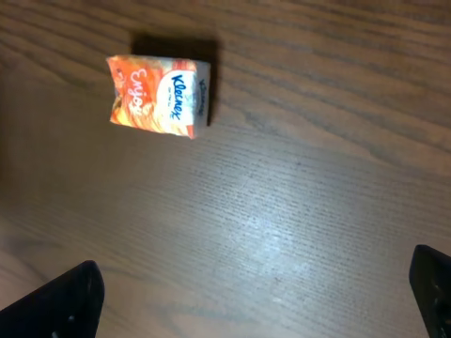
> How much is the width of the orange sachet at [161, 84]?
50 mm
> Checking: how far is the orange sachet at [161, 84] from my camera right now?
203 mm
